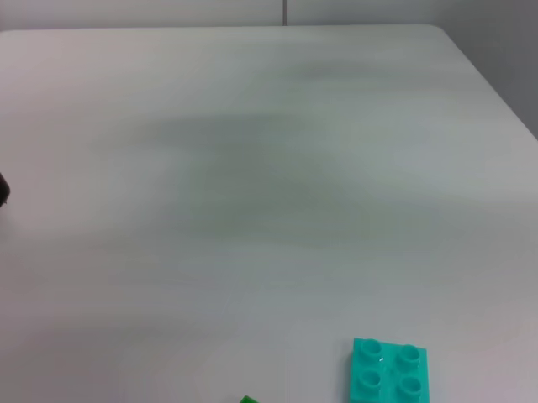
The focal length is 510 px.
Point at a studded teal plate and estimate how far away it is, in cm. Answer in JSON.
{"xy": [388, 369], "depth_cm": 21.7}
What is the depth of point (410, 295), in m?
0.264
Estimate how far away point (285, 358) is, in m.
0.234
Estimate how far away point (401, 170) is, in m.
0.366
